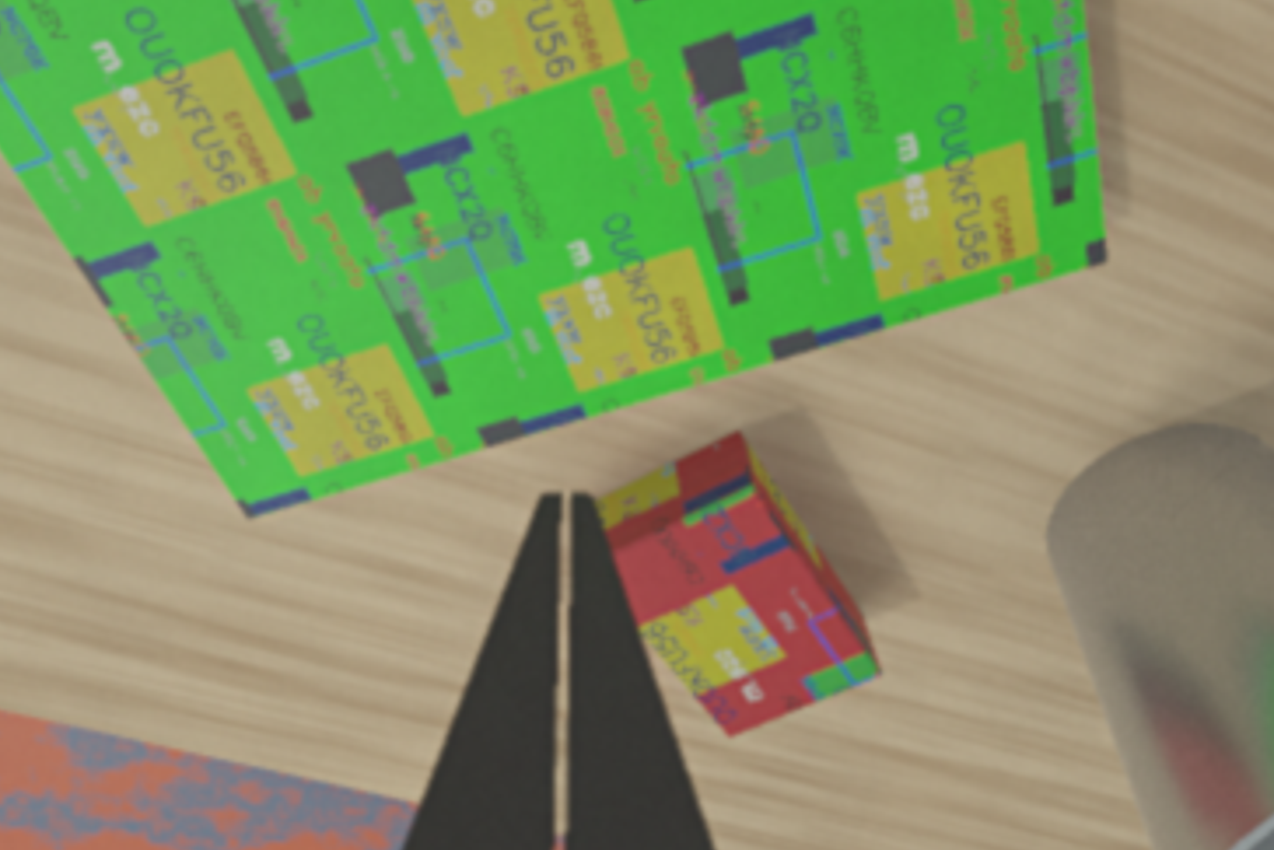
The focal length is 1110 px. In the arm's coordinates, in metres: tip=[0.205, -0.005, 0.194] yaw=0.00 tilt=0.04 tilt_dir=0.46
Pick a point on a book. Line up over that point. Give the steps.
Book: at (547, 61)
Where the gripper would land: (552, 142)
Offset right in the picture ≈ 0.000 m
Offset up in the picture ≈ 0.016 m
Picture right, in the arm's axes = (cos(yaw), sin(yaw)) = (cos(0.00), sin(0.00)) = (1.000, 0.000)
Picture up, in the arm's axes = (-sin(yaw), cos(yaw)) = (0.000, 1.000)
Move = offset right × picture right + offset up × picture up = 0.000 × (1.000, 0.000) + 0.016 × (0.000, 1.000) = (0.000, 0.016) m
Target = tip + move = (0.205, -0.005) + (0.000, 0.016) = (0.205, 0.011) m
Distance to move = √(0.000² + 0.016²) = 0.016 m
Already lined up (within 0.02 m)? 0.016 < 0.02, so yes
